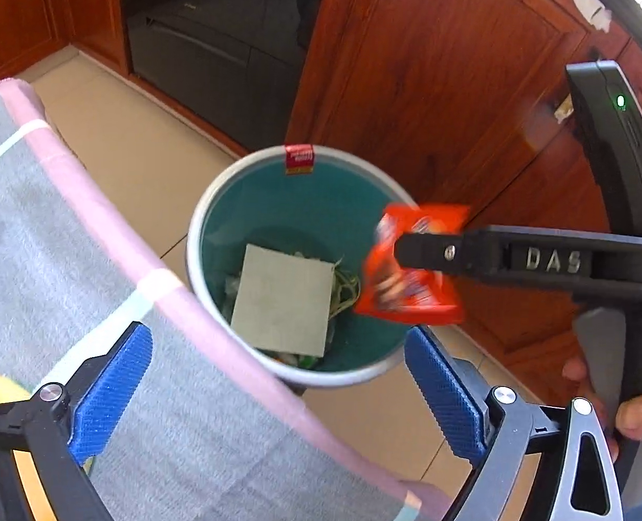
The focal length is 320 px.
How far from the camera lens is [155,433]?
136mm

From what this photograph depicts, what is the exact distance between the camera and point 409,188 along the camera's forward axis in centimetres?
53.4

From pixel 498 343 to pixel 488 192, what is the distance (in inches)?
16.11

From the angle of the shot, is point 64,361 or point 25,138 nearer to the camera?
point 64,361

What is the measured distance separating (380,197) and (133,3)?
31.09 inches

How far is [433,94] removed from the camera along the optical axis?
0.385 metres

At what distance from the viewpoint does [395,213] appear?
0.235 metres

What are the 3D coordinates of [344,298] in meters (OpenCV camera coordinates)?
(0.034, 0.054, 0.462)

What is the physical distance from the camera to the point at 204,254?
0.278 m

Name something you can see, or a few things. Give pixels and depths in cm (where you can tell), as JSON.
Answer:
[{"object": "grey card", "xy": [282, 299], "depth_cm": 44.6}, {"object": "orange snack wrapper", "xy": [411, 276]}, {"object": "dark oven", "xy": [222, 20], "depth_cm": 45.9}]

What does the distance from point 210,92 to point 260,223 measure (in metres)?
0.454

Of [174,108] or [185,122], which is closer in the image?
[174,108]

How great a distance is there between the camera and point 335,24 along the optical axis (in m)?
0.372

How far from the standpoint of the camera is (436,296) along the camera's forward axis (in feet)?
0.701

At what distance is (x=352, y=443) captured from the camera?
2.035ft

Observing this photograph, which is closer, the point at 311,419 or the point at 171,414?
the point at 171,414

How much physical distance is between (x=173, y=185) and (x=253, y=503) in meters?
0.774

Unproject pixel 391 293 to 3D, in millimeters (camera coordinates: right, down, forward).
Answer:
(48, 23, 216)
